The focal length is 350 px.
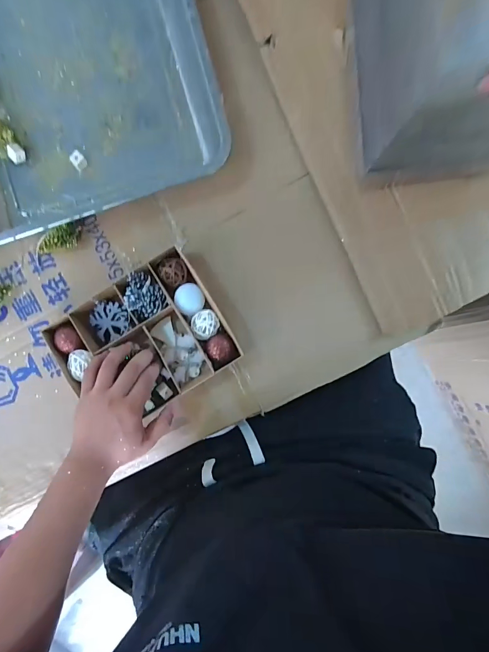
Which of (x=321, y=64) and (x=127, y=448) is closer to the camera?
(x=127, y=448)

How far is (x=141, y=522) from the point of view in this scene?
1.436 feet

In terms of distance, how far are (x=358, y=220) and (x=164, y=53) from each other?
330 mm

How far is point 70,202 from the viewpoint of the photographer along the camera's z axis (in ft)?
1.59

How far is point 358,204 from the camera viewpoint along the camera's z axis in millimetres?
491

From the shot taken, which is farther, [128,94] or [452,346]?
[452,346]

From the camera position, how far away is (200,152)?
0.49 m

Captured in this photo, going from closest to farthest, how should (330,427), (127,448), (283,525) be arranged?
(283,525) < (127,448) < (330,427)

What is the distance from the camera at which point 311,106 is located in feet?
1.64

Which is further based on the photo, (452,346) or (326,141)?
(452,346)

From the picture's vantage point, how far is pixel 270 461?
446 mm

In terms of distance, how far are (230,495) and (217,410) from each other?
0.12 m

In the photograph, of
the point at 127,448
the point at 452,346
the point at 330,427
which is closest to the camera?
the point at 127,448

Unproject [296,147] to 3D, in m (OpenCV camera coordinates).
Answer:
(0.058, -0.213, 0.500)

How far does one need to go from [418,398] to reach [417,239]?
37.24 inches

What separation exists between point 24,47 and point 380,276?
0.56 meters

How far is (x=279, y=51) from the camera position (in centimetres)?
50.4

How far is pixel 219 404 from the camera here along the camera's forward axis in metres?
0.47

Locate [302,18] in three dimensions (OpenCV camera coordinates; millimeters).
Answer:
(60, -353, 505)

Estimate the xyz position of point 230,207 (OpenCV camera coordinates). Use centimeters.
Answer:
(-2.5, -14.7, 49.8)

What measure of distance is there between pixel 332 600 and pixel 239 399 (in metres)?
0.28

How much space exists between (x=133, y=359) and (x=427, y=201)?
1.290ft

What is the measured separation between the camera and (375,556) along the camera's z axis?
0.24 meters
